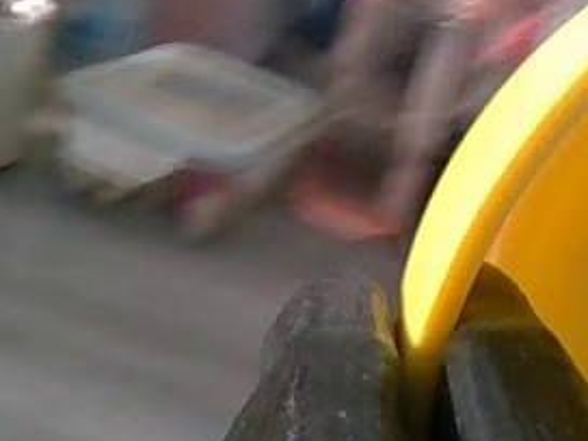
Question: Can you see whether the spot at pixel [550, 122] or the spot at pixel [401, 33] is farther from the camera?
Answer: The spot at pixel [401, 33]

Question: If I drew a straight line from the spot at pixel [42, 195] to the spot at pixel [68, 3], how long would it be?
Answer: About 13.0cm

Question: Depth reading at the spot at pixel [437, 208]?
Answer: About 8.6cm

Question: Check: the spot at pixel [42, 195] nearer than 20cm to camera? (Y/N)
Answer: N

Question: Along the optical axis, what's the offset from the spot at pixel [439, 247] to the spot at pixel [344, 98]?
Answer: About 44.3cm

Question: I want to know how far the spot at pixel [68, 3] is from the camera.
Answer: About 51.8cm

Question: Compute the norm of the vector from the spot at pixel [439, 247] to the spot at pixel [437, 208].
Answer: About 0.7cm

